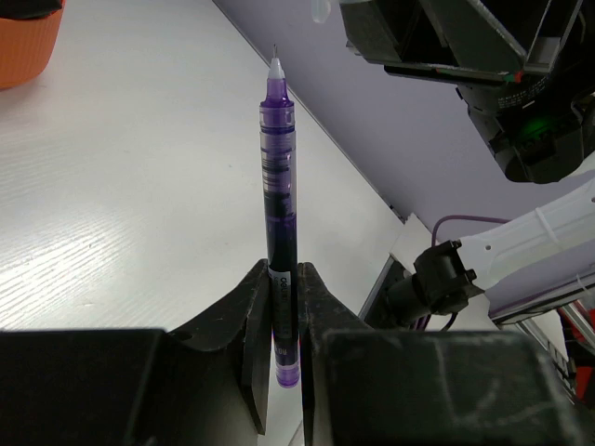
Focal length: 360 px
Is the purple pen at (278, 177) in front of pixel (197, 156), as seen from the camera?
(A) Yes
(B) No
A
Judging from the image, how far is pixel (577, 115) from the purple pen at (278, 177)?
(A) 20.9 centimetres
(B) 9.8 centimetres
A
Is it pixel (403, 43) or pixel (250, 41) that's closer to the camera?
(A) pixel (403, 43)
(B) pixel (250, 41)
A
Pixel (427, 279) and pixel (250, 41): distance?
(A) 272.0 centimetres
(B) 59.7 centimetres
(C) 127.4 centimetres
B
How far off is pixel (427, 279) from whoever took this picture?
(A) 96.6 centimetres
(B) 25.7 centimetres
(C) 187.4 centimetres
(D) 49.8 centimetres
D
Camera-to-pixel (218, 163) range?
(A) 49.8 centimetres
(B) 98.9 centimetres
A
